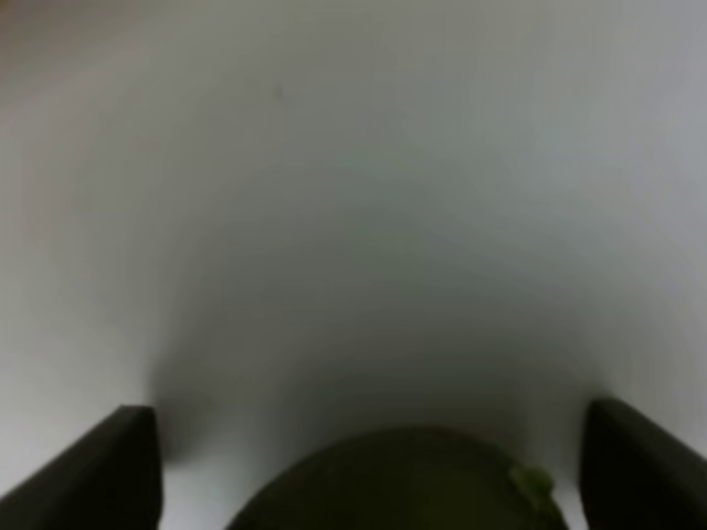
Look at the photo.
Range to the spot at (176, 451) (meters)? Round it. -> About 0.13 m.
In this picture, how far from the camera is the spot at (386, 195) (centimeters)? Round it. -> Around 11 cm.
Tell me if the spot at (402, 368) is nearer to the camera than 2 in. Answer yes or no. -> no
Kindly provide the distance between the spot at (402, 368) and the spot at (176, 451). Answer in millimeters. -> Roughly 45 mm in a straight line.
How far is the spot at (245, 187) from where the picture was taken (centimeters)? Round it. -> The spot at (245, 187) sits about 11 cm away.
